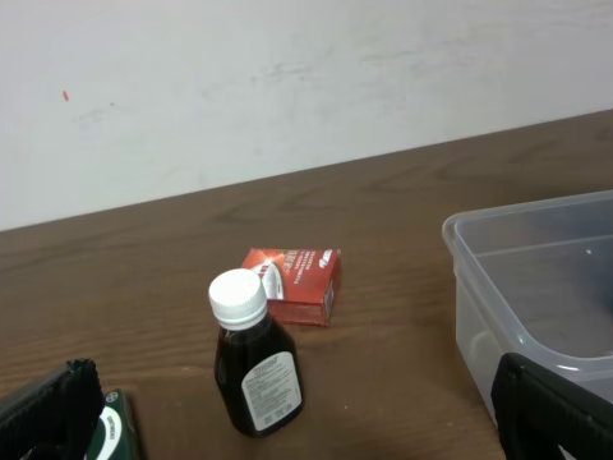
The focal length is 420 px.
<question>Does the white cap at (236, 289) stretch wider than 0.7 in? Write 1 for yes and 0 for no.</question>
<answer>1</answer>
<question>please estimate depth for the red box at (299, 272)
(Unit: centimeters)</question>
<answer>35.0 cm</answer>
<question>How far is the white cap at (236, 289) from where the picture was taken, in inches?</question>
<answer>8.7 in</answer>
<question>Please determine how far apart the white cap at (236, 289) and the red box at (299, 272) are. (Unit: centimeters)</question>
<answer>13.4 cm</answer>
